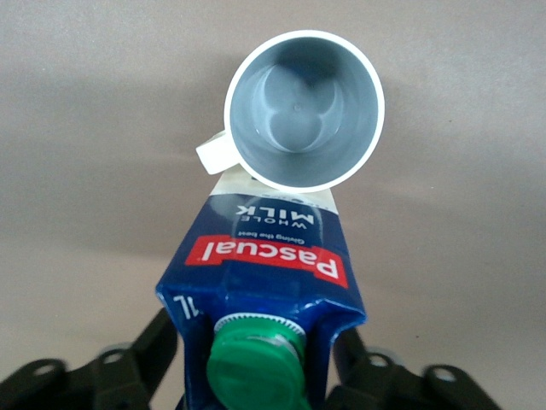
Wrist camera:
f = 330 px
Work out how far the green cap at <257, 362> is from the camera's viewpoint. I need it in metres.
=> Approximately 0.104 meters.
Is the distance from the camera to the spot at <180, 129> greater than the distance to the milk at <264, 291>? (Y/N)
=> Y.
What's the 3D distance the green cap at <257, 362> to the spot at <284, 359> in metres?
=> Around 0.009 meters, point to point.
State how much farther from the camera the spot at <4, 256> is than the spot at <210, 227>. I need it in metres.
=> 0.174 meters.
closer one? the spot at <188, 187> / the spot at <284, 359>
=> The closer one is the spot at <284, 359>.
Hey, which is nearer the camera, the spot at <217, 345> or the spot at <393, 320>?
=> The spot at <217, 345>, it seems.
